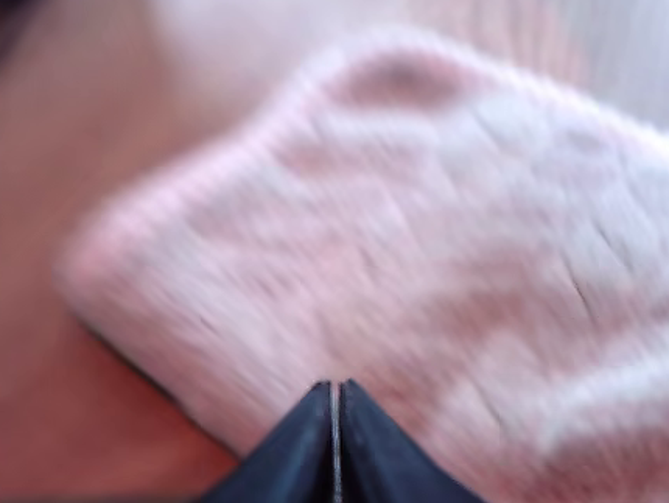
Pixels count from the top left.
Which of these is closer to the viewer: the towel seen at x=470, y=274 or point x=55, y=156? The towel seen at x=470, y=274
